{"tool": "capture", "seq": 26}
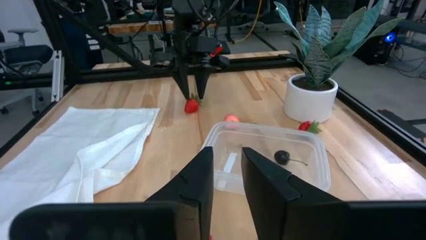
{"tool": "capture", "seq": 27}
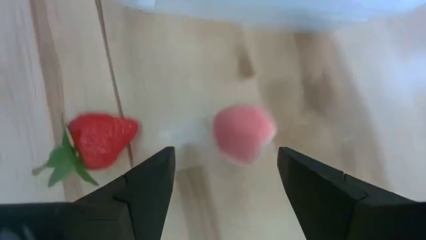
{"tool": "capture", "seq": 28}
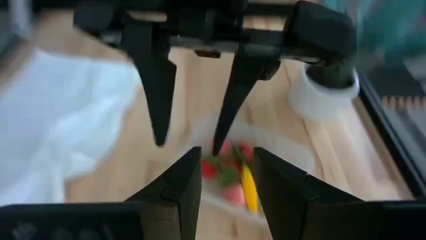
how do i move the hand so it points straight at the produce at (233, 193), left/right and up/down 1.9 centimeters to the right, then 14.4 centimeters down
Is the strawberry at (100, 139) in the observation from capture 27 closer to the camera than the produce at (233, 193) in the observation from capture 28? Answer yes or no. yes
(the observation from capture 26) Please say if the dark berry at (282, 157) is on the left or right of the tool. right
